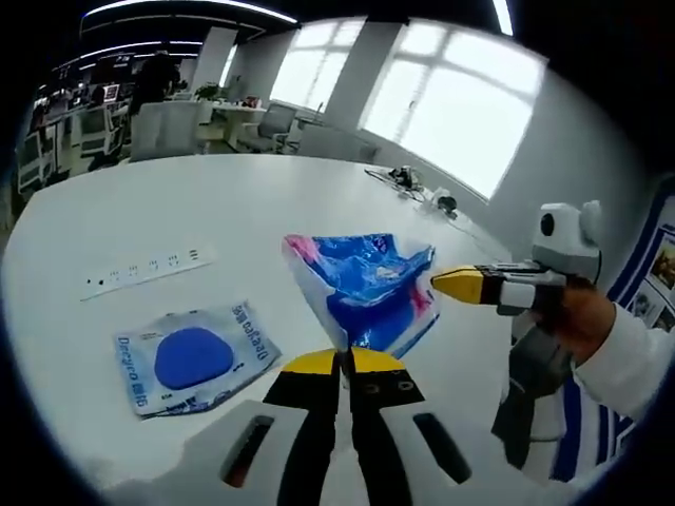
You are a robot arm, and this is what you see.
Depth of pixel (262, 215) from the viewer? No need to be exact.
Estimated at 51 centimeters.
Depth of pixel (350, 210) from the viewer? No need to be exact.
Estimated at 73 centimeters.
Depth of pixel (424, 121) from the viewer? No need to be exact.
Estimated at 193 centimeters.
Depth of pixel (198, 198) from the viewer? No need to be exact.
Estimated at 47 centimeters.
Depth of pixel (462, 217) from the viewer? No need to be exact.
Estimated at 137 centimeters.
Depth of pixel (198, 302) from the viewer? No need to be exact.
Estimated at 28 centimeters.
